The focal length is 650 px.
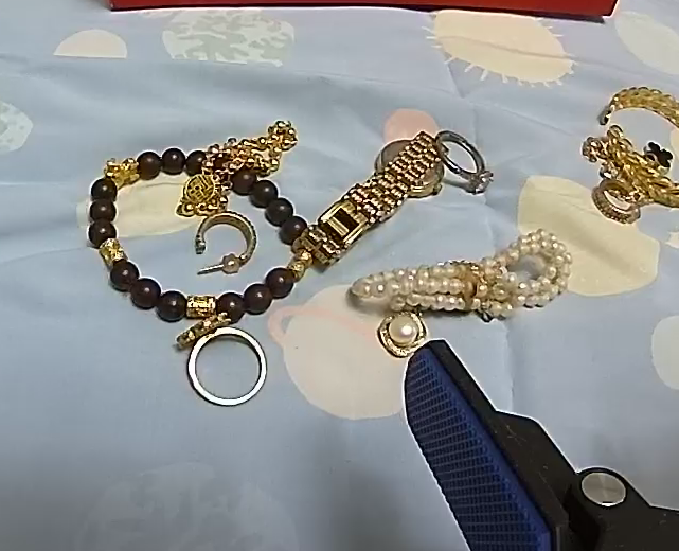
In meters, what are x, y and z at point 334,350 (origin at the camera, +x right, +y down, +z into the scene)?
(-0.001, 0.020, 0.176)

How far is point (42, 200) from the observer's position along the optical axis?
18.5 cm

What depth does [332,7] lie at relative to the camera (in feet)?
0.861

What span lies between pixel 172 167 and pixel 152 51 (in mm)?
64

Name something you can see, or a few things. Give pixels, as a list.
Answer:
- dark bead bracelet [153, 295]
- gold watch band [370, 205]
- plain gold ring [227, 371]
- gold chain bangle [666, 162]

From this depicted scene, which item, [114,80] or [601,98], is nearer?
[114,80]

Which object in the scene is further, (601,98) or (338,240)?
(601,98)

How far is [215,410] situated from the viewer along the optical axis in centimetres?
16.1

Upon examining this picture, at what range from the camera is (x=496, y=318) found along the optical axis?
188 millimetres

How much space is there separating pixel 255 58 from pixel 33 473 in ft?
0.554

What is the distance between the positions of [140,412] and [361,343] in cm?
6.1

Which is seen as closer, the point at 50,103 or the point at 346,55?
the point at 50,103

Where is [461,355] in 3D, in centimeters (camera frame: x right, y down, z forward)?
(3.4, 2.2, 18.0)

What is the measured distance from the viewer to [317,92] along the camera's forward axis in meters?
0.228

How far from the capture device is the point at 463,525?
4.01 inches

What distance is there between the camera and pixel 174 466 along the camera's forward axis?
0.496 feet

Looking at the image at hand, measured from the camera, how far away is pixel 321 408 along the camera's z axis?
0.544 ft

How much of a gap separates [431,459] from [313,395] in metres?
0.058
